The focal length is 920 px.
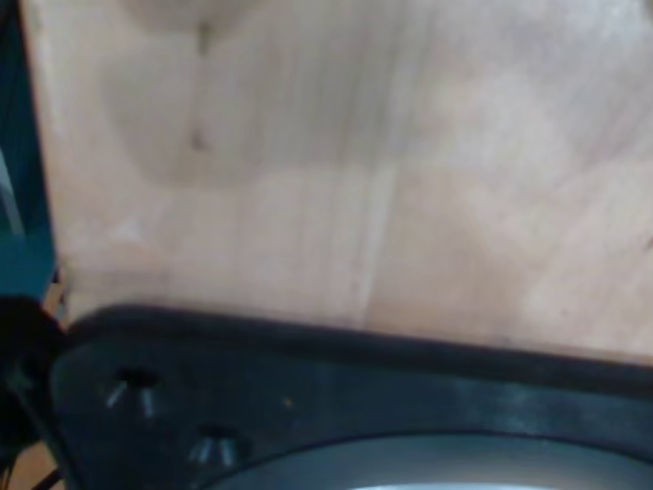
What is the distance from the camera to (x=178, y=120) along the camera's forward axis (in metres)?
0.105

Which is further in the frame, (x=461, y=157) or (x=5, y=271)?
(x=5, y=271)

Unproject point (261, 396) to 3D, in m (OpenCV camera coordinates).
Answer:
(-0.009, 0.021, 0.132)

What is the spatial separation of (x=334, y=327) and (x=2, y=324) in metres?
0.050

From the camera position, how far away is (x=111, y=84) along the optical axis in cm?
10.2

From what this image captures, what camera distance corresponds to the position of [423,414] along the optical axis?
13.3 centimetres

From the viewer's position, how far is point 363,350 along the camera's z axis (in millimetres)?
127

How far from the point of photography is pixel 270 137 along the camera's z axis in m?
0.106

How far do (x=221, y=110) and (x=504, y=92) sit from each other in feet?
0.102

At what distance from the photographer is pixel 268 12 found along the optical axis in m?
0.095

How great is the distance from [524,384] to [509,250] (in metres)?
0.022

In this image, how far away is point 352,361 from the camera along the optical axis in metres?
0.126

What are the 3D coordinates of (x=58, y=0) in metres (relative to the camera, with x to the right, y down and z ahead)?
(-0.027, -0.025, 0.096)

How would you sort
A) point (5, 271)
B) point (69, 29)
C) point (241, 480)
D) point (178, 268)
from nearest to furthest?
point (69, 29), point (178, 268), point (241, 480), point (5, 271)

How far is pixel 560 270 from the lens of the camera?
118 millimetres

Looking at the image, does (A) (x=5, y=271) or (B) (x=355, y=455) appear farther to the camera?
(A) (x=5, y=271)

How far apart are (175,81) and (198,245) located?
0.081 ft

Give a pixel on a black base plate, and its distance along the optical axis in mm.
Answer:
(376, 381), 128 mm
